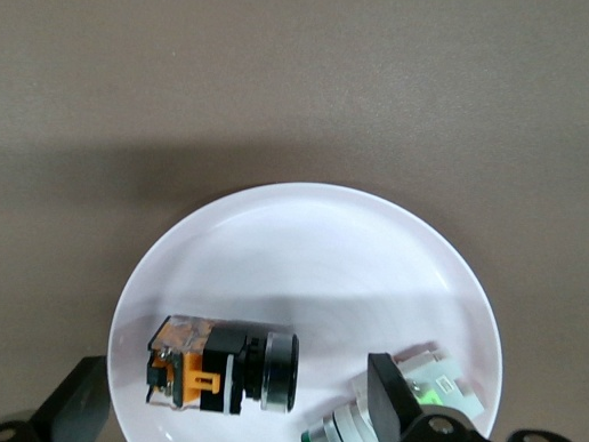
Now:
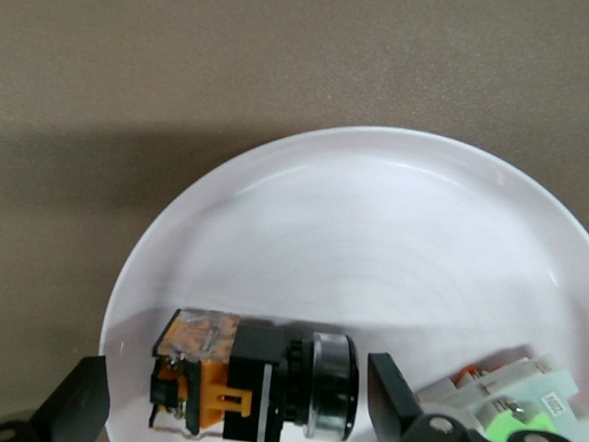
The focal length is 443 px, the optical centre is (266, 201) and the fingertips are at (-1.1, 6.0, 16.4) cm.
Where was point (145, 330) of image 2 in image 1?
[143, 330]
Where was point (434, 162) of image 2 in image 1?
[362, 208]
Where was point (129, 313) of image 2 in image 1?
[131, 318]
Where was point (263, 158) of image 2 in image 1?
[234, 201]
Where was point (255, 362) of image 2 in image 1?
[222, 353]
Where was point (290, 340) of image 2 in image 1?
[250, 338]
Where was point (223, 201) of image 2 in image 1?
[203, 234]
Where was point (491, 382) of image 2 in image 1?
[402, 368]
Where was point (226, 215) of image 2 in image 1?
[206, 243]
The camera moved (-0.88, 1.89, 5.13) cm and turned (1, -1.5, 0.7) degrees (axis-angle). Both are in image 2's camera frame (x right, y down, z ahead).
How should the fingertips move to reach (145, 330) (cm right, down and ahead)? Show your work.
Same point in image 1: (143, 330)
Lens distortion: small
With the camera's turn undone = (143, 330) rotated by (-1, 1.5, -0.7) degrees = (156, 339)
Shift in x = 156 − 145 = 11 px
Pixels from centre = 156 − 266 = -110 px
Depth = (focal length × move right − pixels from centre × move ahead) ÷ shift = (443 × (-0.88) − (-110) × 5.13) ÷ 11 = (-389.84 − (-564.3)) ÷ 11 = 174.46 ÷ 11 = 15.9 cm
Right of the camera = (x − centre x) × depth ÷ focal length = (145 − 266) × 15.9 ÷ 443 = -4.3 cm
Down from the camera = (y − centre y) × depth ÷ focal length = (330 − 201) × 15.9 ÷ 443 = 4.6 cm
Offset = (right, down, depth) − fingertips = (-4.3, 4.6, 15.9) − (-1.1, 6.0, 16.4) = (-3.2, -1.4, -0.5) cm
If I closed now, would that point be between the fingertips? maybe
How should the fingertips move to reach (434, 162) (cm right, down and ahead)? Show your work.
Same point in image 1: (362, 208)
Lens distortion: small
With the camera's turn undone = (362, 208) rotated by (-1, 1.5, -0.7) degrees = (374, 215)
Shift in x = 374 − 434 = -60 px
Pixels from centre = 374 − 266 = 108 px
Depth = (focal length × move right − pixels from centre × move ahead) ÷ shift = (443 × (-0.88) − 108 × 5.13) ÷ (-60) = (-389.84 − 554.04) ÷ (-60) = -943.88 ÷ (-60) = 15.7 cm
Right of the camera = (x − centre x) × depth ÷ focal length = (434 − 266) × 15.7 ÷ 443 = 6.0 cm
Down from the camera = (y − centre y) × depth ÷ focal length = (162 − 201) × 15.7 ÷ 443 = -1.4 cm
Offset = (right, down, depth) − fingertips = (6.0, -1.4, 15.7) − (-1.1, 6.0, 16.4) = (7.1, -7.4, -0.7) cm
If I closed now, would that point be between the fingertips? no
